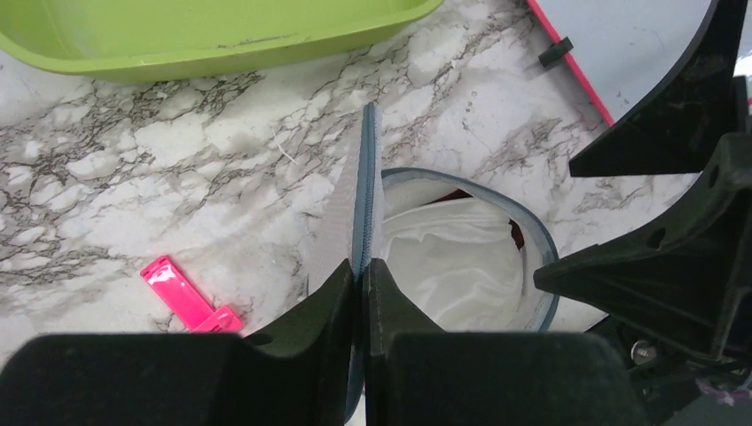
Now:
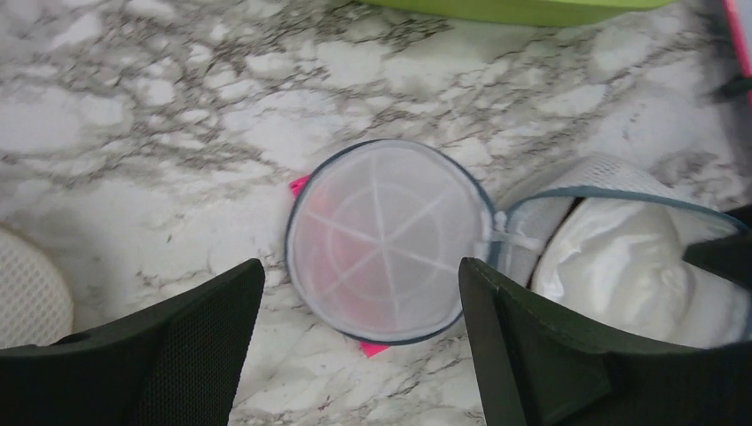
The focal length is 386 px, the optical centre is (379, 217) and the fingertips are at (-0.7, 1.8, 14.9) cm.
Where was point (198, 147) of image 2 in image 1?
[43, 263]
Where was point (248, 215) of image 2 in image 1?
[112, 311]
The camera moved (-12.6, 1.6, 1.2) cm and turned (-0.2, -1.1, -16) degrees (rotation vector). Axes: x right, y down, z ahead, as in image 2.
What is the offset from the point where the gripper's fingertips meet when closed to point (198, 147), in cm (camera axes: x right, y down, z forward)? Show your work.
In image 1: (43, 263)
Lens distortion: small
Corrected for the turn = (43, 263) rotated by (0.2, 1.1, 16) degrees = (56, 169)
Disparity in x = 56 − 198 = -142 px
Pixels from centre = 56 − 379 = -323 px
Depth = (focal length × move right − pixels from centre × move ahead) / disparity = (386 × (-12.6) − (-323) × 1.2) / (-142) = (-4863.6 − (-387.6)) / (-142) = -4476 / (-142) = 31.5 cm
Right of the camera ≈ -14.9 cm
Down from the camera ≈ -5.8 cm
Offset = (right, down, depth) − fingertips = (-14.9, -5.8, 31.5) − (-0.7, 1.8, 14.9) = (-14.2, -7.6, 16.6) cm
Is that point where the fingertips would close? no
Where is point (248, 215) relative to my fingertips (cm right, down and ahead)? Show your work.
In image 1: (112, 311)
Lens distortion: small
Corrected for the turn = (112, 311) rotated by (0.2, 1.1, 16) degrees = (108, 233)
Disparity in x = 108 − 248 = -140 px
Pixels from centre = 108 − 379 = -271 px
Depth = (focal length × move right − pixels from centre × move ahead) / disparity = (386 × (-12.6) − (-271) × 1.2) / (-140) = (-4863.6 − (-325.2)) / (-140) = -4538.4 / (-140) = 32.4 cm
Right of the camera = (x − centre x) × depth / focal length = (248 − 379) × 32.4 / 386 = -11.0 cm
Down from the camera = (y − centre y) × depth / focal length = (215 − 217) × 32.4 / 386 = -0.2 cm
Offset = (right, down, depth) − fingertips = (-11.0, -0.2, 32.4) − (-0.7, 1.8, 14.9) = (-10.3, -2.0, 17.5) cm
Is that point where the fingertips would close? no
